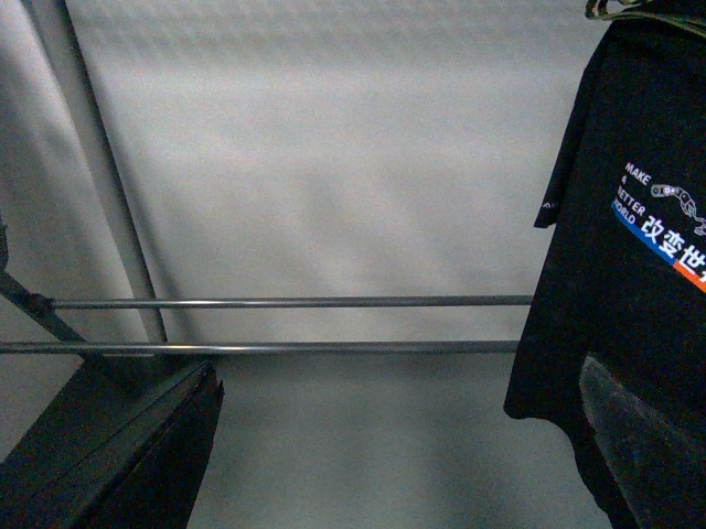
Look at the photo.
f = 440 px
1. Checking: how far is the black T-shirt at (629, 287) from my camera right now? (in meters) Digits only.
0.623
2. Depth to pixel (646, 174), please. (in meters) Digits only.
0.580
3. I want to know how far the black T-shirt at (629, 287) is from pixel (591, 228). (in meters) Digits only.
0.105
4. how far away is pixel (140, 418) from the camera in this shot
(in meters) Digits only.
0.076
